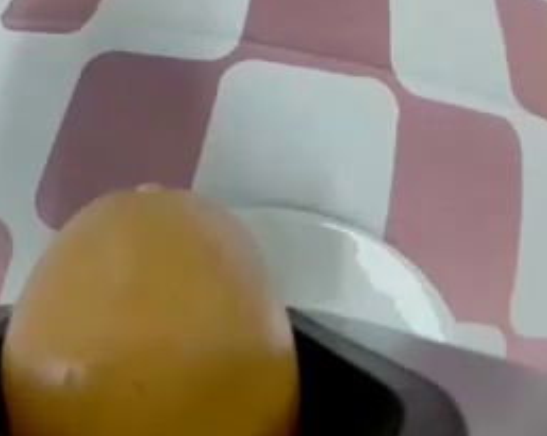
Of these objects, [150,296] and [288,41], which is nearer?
[150,296]

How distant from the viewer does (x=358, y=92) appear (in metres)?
0.13

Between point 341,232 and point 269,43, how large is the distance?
8.2cm

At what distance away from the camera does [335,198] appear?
4.90 inches

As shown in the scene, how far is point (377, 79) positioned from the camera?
13.2cm

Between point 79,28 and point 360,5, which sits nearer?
point 79,28

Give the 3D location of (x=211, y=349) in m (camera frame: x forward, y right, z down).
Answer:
(0.070, -0.012, 0.029)

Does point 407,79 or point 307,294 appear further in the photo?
point 407,79

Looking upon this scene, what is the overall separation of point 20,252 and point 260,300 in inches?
3.93

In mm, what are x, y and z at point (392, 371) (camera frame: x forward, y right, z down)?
(83, 31, 38)

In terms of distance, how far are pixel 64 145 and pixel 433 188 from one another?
151 mm

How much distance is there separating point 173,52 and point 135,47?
18mm

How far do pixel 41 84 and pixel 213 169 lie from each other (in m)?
0.09

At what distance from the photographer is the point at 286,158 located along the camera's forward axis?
12.3 centimetres

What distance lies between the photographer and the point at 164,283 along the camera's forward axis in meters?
0.07

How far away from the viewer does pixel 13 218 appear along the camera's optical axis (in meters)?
0.10

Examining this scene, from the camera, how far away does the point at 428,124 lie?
5.24 inches

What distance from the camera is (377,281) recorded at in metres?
0.12

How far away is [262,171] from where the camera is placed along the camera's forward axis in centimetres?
12.2

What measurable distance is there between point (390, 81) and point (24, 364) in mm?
159

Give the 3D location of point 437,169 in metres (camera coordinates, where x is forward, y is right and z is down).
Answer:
(0.132, 0.067, -0.017)
